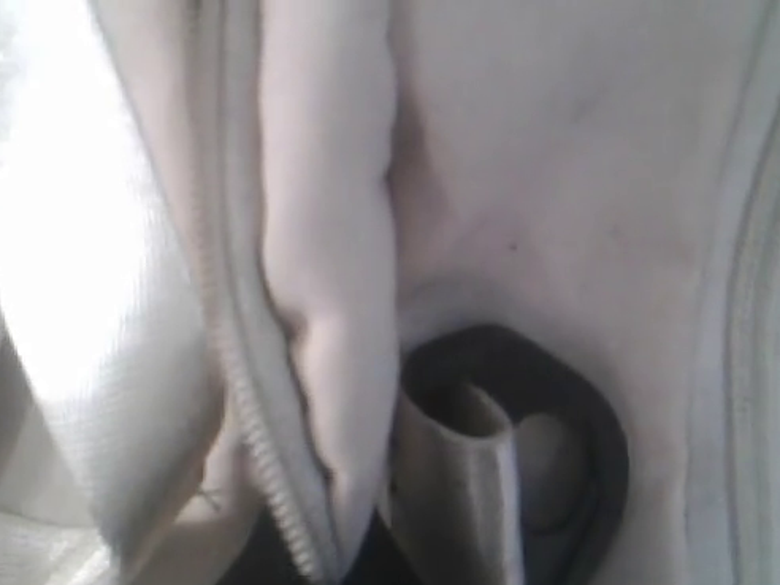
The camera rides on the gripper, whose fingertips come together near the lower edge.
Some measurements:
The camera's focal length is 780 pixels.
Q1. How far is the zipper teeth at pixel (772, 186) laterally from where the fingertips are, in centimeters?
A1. right 7.5

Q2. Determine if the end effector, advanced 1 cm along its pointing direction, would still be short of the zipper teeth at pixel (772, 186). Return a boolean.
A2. True

